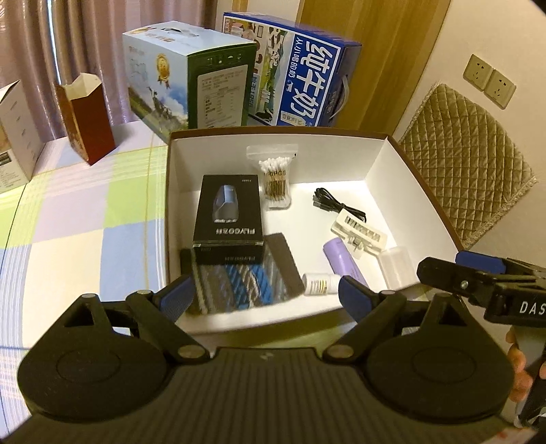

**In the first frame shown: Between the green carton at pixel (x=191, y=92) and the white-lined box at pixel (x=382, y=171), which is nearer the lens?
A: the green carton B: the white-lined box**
A

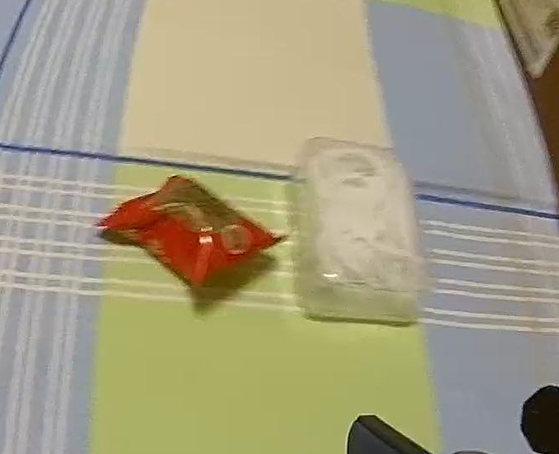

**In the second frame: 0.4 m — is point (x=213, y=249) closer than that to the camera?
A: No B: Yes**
B

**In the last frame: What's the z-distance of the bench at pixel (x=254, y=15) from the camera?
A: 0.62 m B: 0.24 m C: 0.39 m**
C

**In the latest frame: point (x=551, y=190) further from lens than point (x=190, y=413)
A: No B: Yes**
B

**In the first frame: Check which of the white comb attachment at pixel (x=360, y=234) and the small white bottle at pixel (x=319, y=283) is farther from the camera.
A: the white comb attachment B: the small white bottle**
A

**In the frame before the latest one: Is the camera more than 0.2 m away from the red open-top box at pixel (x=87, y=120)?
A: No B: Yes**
B

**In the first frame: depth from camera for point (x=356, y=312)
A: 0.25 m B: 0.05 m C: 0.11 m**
C

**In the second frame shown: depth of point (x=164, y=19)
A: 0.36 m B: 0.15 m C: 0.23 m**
A

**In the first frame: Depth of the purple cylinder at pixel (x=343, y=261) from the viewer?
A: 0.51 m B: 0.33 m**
B

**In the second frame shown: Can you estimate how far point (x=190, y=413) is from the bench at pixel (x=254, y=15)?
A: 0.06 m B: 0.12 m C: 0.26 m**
C

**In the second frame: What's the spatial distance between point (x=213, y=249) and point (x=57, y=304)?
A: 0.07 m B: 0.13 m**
A

